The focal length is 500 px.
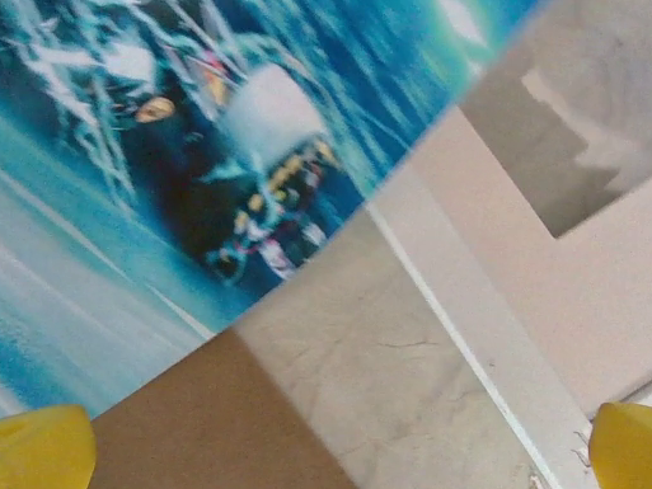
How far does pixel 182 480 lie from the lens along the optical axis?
0.18 m

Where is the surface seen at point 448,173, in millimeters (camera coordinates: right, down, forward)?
(44, -25, 177)

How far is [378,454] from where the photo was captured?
0.17m

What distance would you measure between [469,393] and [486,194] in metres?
0.07

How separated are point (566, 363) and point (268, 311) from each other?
4.04 inches

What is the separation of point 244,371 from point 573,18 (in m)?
0.17

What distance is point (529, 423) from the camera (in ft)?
0.51

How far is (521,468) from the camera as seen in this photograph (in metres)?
0.16

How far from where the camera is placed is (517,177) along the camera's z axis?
175 millimetres

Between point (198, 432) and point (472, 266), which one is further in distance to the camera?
point (198, 432)

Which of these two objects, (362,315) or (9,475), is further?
(362,315)

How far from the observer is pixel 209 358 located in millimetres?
180

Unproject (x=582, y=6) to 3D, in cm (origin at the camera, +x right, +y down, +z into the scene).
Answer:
(9.4, -8.7, 17.8)

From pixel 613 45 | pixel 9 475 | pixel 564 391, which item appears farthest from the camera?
pixel 613 45

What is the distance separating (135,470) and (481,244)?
0.15m

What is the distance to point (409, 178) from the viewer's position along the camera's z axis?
0.16m

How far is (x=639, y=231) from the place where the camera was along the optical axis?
166 mm

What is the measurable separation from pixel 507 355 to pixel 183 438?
0.12 meters

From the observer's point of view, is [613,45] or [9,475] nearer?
[9,475]

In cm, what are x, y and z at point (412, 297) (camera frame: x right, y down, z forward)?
(3.0, 1.9, 17.4)

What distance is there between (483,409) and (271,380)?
0.241 feet

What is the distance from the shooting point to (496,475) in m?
0.16

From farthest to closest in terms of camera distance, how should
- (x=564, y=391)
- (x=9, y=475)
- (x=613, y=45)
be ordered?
(x=613, y=45), (x=564, y=391), (x=9, y=475)
